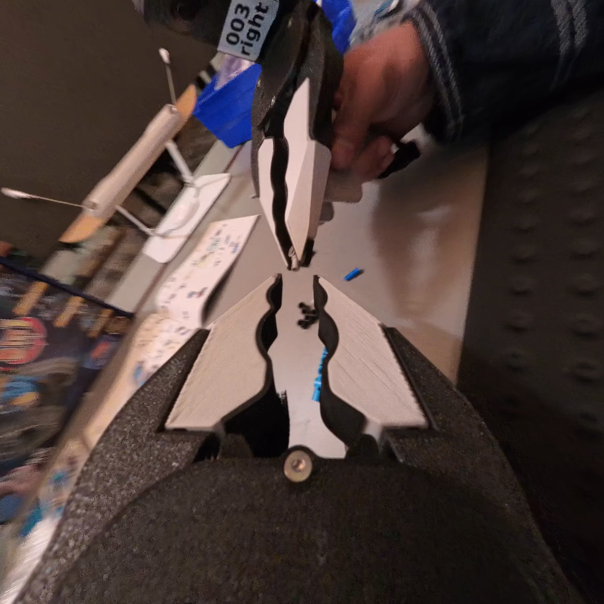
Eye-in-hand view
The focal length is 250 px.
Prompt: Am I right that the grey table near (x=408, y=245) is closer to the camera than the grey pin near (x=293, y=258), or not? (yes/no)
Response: no

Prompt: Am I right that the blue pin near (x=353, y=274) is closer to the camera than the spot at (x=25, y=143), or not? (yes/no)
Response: yes

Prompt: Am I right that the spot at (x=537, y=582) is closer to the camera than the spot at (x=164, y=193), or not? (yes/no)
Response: yes

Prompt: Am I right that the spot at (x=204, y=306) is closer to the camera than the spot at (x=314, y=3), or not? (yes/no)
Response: no

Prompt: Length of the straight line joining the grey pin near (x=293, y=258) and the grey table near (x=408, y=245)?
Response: around 11.6 centimetres

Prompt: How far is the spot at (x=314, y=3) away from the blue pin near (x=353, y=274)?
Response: around 17.2 centimetres

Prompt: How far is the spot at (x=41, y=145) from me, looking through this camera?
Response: around 34.4 centimetres

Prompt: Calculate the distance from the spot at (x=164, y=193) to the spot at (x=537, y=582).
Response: around 349.8 centimetres

